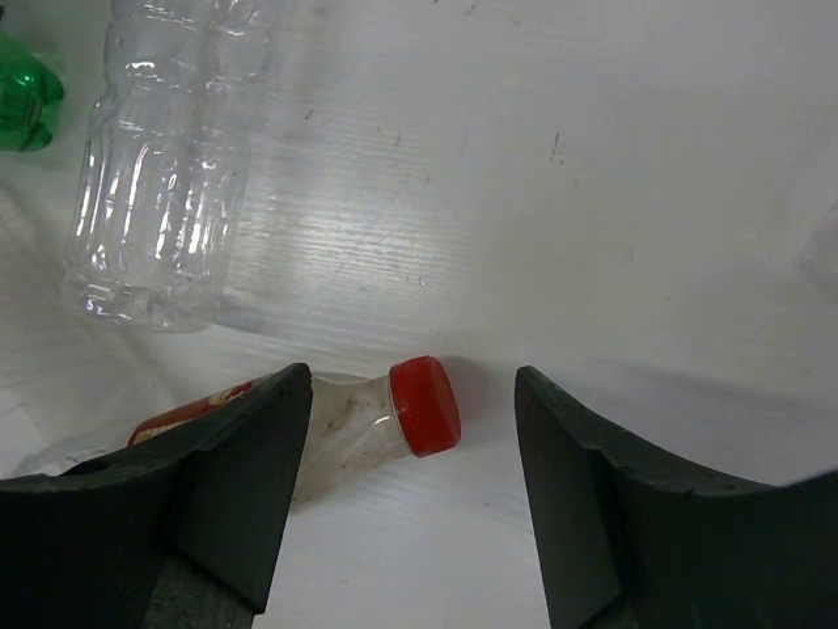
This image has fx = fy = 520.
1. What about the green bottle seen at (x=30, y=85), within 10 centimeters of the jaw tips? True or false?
false
